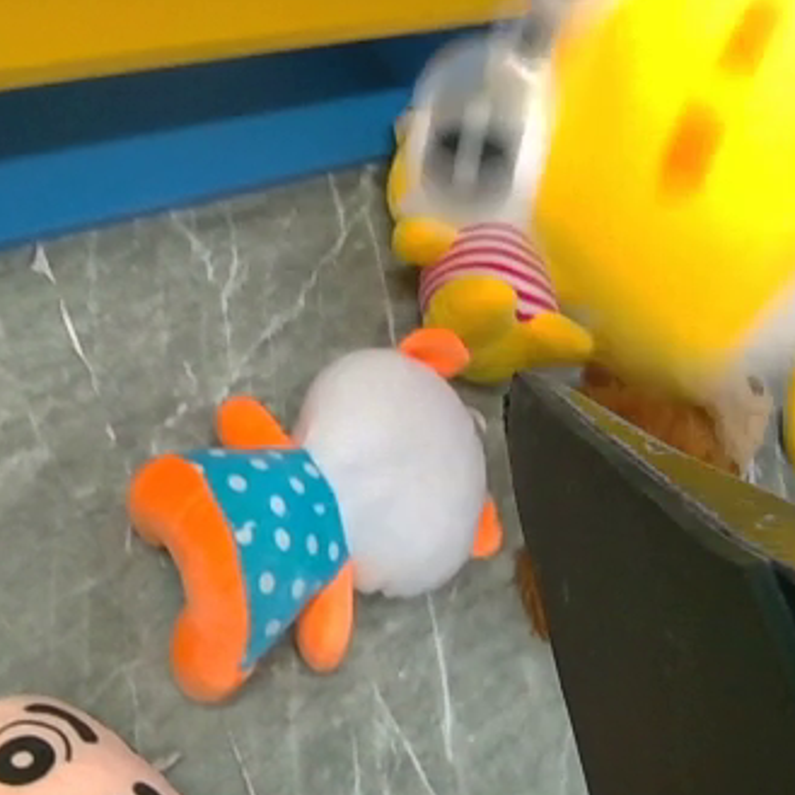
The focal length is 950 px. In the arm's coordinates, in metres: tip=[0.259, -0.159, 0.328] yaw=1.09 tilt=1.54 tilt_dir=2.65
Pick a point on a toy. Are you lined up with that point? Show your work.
Toy: at (283, 525)
Where the gripper would land, going straight down: (24, 724)
Error right in the picture ≈ 0.092 m
Error up in the picture ≈ 0.084 m
Picture right, in the arm's axes = (cos(yaw), sin(yaw)) = (cos(1.09), sin(1.09)) = (0.462, 0.887)
Picture up, in the arm's axes = (-sin(yaw), cos(yaw)) = (-0.887, 0.462)
Move = error right · picture right + error up · picture up = 0.092 · (0.462, 0.887) + 0.084 · (-0.887, 0.462) = (-0.032, 0.120) m
Target = tip + move = (0.259, -0.159) + (-0.032, 0.120) = (0.227, -0.039) m
Length of the move = √((-0.032)² + 0.120²) = 0.124 m
Lined up (within 0.02 m)? 0.124 ≥ 0.02, so no
